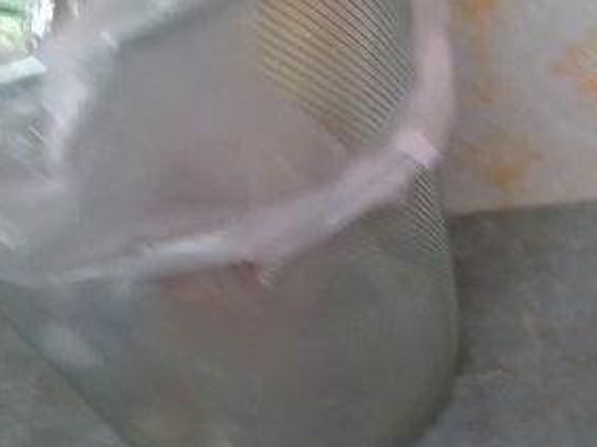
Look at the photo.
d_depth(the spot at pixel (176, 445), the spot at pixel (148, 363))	0.056 meters
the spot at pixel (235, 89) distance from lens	0.257 meters
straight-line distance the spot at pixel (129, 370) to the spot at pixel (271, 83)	0.161 meters
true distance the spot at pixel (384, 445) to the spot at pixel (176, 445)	0.107 meters
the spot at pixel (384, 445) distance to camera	0.421 meters
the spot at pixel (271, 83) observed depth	0.264 meters
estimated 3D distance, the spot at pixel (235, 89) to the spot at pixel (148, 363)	0.149 meters
